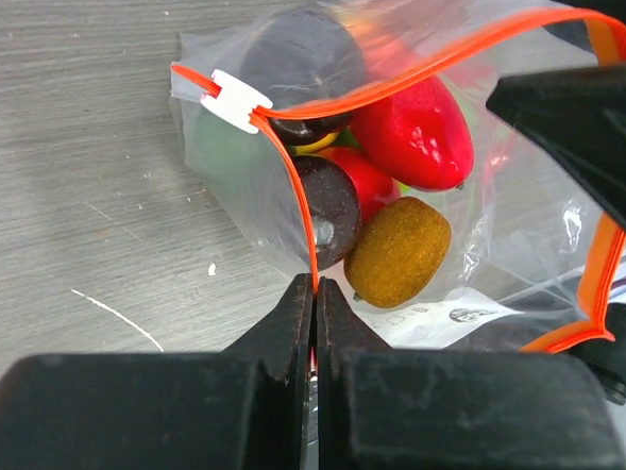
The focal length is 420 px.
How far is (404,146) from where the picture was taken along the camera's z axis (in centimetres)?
22.7

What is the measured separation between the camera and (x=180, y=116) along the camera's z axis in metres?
0.303

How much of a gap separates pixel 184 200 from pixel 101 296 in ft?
0.296

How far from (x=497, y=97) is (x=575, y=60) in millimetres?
434

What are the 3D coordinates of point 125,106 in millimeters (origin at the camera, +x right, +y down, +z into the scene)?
(-130, -89, 290)

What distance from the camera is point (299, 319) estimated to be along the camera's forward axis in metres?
0.101

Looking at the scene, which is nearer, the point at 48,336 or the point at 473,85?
the point at 48,336

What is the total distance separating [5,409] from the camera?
0.032 m

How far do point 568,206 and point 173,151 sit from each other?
17.68 inches

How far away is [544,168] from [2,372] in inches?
21.17

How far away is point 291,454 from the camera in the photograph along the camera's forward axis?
68mm

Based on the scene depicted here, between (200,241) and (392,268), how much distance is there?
16.2 centimetres

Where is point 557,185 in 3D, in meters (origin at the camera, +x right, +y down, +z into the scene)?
(0.286, -0.058, 0.480)

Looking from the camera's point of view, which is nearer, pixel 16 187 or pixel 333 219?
pixel 333 219

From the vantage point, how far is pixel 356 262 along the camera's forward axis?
0.775ft

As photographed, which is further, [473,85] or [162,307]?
[473,85]

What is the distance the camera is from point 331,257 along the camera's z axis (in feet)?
0.699

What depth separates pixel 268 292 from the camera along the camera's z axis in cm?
35.0

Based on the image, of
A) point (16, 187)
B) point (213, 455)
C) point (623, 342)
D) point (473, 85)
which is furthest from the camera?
point (473, 85)

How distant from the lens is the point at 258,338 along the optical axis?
89mm

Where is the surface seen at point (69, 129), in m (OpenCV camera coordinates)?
(-0.162, -0.070, 0.277)

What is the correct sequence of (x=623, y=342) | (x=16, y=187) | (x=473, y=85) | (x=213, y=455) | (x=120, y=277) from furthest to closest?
(x=473, y=85), (x=623, y=342), (x=120, y=277), (x=16, y=187), (x=213, y=455)

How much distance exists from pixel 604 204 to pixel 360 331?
0.104 m
